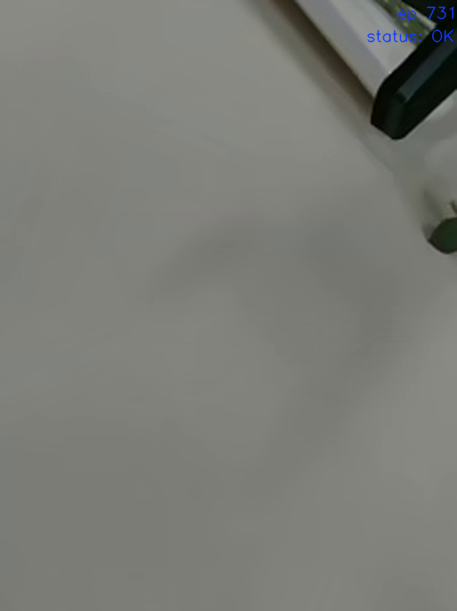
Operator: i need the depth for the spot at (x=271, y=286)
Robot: About 471mm.
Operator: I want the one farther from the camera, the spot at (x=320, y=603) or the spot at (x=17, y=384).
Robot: The spot at (x=320, y=603).
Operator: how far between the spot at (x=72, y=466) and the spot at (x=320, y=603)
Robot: About 145mm.
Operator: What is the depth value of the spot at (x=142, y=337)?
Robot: About 388mm.
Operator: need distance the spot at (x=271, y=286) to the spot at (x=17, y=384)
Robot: About 185mm.
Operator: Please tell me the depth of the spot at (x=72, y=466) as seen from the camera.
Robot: About 330mm.
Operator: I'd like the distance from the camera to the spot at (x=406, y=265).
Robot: About 589mm.
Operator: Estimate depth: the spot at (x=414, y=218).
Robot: About 629mm.
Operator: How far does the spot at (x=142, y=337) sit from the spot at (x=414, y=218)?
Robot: About 317mm.
